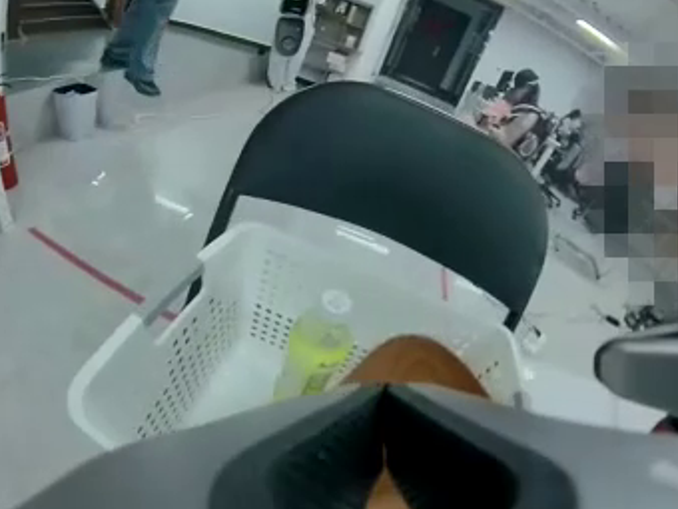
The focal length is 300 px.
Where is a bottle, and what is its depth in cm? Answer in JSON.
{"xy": [322, 344], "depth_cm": 27.6}
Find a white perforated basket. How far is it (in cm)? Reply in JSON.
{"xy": [150, 382], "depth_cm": 21.0}
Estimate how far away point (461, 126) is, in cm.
37.6
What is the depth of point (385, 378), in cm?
37.0
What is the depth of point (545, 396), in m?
0.52
